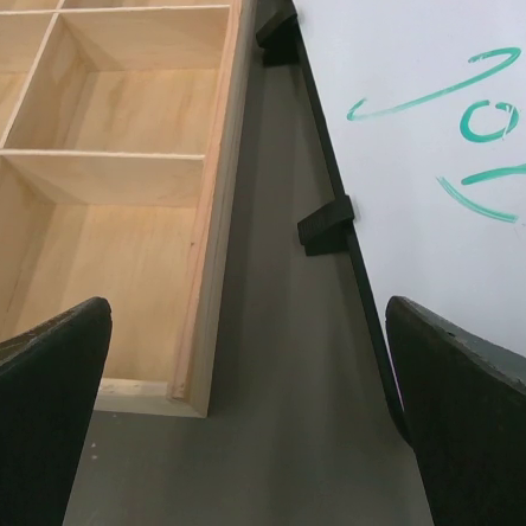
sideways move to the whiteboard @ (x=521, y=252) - right 10 cm
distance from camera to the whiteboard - 17 cm
